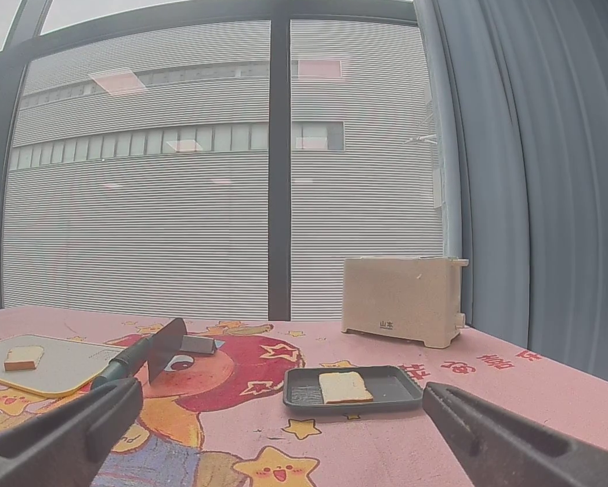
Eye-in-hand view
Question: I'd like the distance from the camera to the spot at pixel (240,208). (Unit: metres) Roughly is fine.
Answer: The camera is 1.07 m from the spot at pixel (240,208).

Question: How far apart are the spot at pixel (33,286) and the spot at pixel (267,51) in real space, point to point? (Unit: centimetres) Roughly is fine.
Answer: Just about 149 cm.

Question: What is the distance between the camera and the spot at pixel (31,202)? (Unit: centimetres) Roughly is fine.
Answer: I'd say 111 cm.

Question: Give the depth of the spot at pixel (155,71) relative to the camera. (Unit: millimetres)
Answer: Approximately 1085 mm.

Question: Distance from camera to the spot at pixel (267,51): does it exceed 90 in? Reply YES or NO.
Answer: NO.

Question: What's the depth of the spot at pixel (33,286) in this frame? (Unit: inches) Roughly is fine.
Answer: It's roughly 43 in from the lens.

